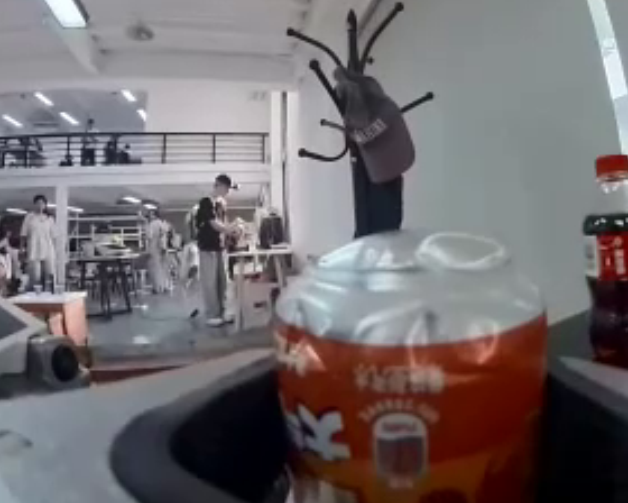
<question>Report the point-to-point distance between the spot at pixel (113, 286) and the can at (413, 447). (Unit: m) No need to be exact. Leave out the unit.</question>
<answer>5.1</answer>
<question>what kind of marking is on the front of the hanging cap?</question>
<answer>lettering</answer>
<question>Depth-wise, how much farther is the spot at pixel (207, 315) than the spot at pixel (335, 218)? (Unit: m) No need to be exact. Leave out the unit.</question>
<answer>1.4</answer>
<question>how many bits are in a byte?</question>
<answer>eight bits</answer>
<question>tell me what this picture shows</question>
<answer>it's a close-up of an orange and silver drink container in front of a coat stand, with people and tables in a large open room behind.</answer>
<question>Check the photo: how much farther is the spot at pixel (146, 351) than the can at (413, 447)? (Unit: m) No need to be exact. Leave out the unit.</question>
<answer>3.1</answer>
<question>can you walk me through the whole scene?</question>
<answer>a dented orange and silver drink container is right up close, with a red-capped bottle of dark liquid off to the right. behind it a cap hangs on a black coat stand against a pale wall. on the left is a big bright workspace with people standing around tables and a railed upper level.</answer>
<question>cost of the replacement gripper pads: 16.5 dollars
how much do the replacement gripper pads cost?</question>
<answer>they cost 16.5 dollars.</answer>
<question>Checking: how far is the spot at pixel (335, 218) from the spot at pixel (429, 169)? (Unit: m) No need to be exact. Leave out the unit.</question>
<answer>1.1</answer>
